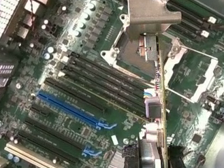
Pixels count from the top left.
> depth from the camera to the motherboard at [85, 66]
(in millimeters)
Its depth is about 363 millimeters.
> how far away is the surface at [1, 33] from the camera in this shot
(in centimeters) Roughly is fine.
About 33 centimeters.
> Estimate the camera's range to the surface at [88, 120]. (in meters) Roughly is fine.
I'd say 0.36 meters.
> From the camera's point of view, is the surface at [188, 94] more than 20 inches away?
No.
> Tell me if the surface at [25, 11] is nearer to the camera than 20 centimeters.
No.
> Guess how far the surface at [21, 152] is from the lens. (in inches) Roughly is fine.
It's 15 inches away.
